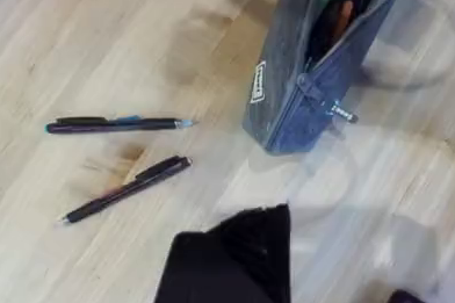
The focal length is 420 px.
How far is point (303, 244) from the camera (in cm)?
42.2
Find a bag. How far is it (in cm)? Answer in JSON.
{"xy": [307, 71], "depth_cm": 36.0}
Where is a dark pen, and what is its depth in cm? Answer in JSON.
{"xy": [172, 166], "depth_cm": 41.9}
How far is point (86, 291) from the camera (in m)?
0.408
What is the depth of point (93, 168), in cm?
42.4
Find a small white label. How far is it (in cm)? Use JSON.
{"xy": [257, 94], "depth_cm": 39.3}
